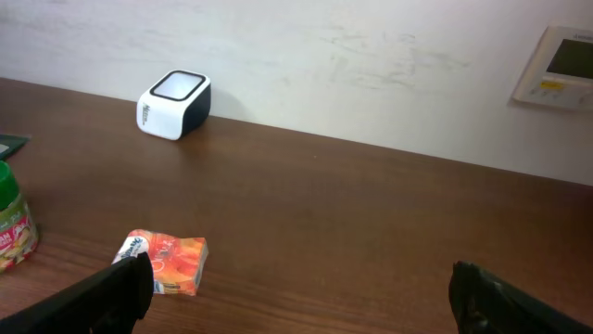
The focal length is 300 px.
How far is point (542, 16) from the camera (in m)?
0.484
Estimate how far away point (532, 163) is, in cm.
60.5
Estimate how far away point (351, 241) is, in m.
0.362
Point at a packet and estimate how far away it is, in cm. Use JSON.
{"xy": [178, 254], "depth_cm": 27.5}
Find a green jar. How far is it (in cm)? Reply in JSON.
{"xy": [19, 237], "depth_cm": 26.7}
